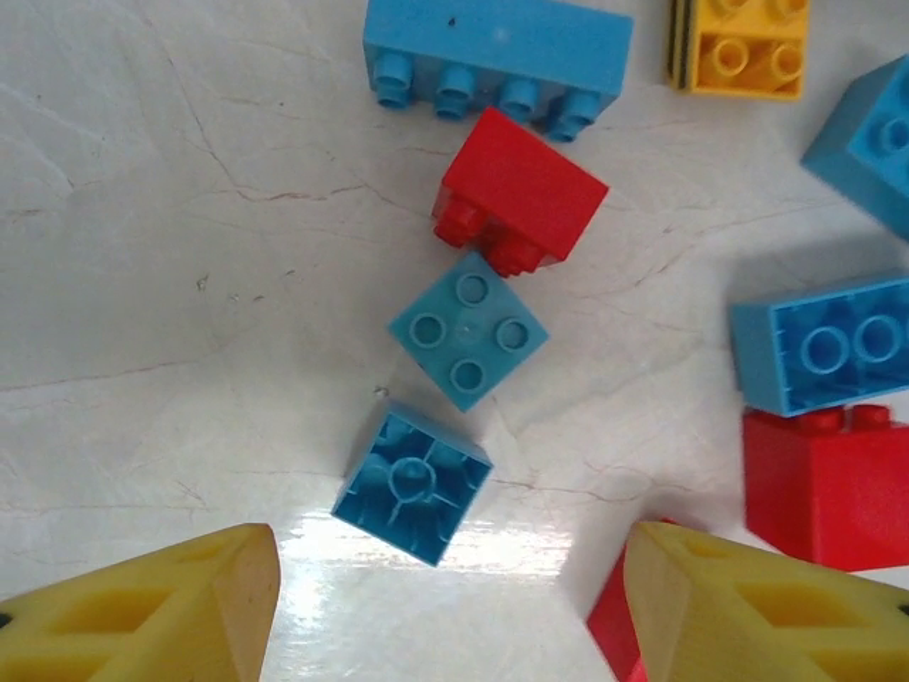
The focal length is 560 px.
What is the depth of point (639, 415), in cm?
17.4
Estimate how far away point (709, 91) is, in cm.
14.9
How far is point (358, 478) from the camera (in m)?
0.155
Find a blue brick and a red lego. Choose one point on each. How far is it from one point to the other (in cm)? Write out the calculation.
Blue brick: pixel (541, 60), depth ≈ 13.3 cm
Red lego: pixel (513, 199), depth ≈ 11.9 cm
Difference across the image ≈ 3.8 cm
Depth difference = 13.3 - 11.9 = 1.4 cm
Distance = √(difference across the image² + depth difference²) = √(3.8² + 1.4²) = 4.0 cm
